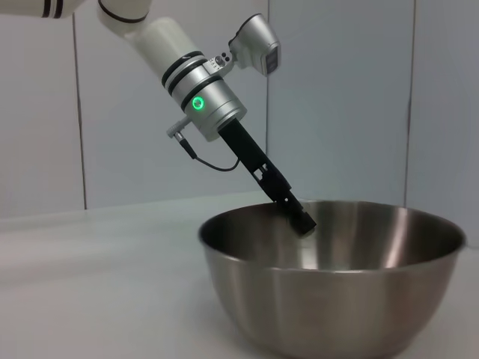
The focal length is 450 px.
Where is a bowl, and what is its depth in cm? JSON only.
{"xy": [346, 291], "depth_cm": 29.1}
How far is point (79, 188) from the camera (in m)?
0.86
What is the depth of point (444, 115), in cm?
64.8
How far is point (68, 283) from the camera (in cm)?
50.8
